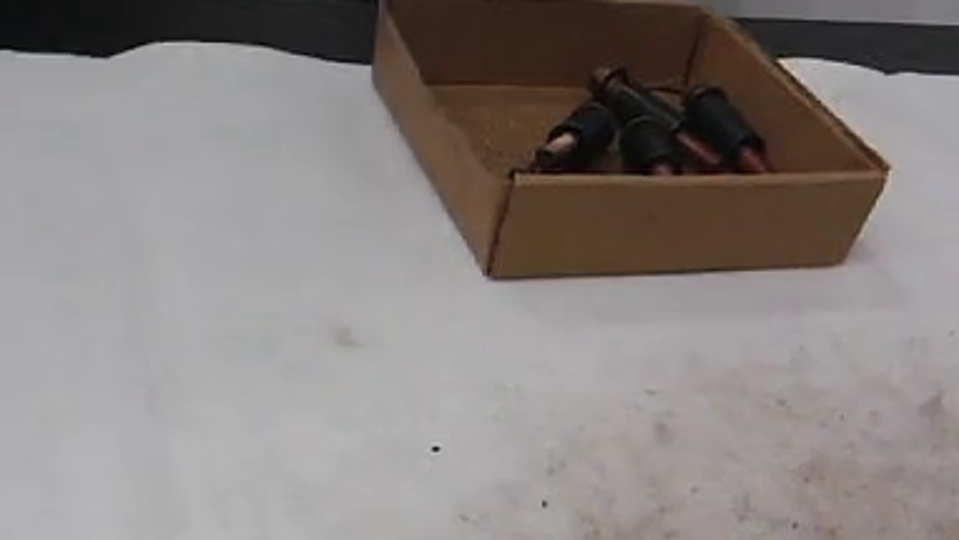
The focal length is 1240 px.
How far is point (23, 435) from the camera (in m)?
0.323
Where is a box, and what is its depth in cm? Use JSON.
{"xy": [679, 224], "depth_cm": 43.7}
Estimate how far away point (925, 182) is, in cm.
55.6
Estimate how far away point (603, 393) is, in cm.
38.8
